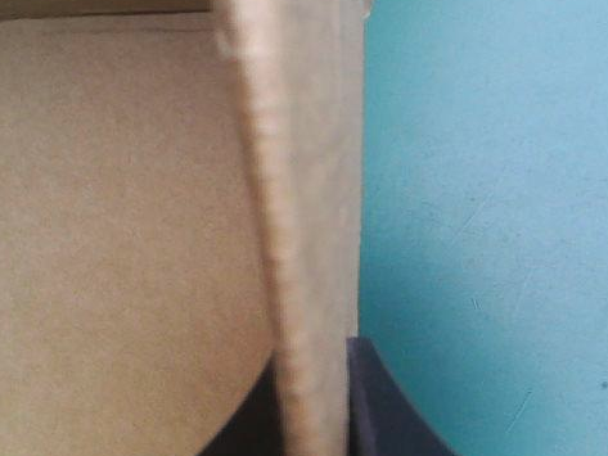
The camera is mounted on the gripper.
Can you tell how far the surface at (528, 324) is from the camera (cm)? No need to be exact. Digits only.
33
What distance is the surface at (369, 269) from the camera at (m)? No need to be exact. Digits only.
0.35
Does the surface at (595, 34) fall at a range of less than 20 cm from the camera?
no
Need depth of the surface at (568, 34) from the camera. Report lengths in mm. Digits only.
343
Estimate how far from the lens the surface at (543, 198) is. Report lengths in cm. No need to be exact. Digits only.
34
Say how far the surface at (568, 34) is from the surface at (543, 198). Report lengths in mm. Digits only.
92
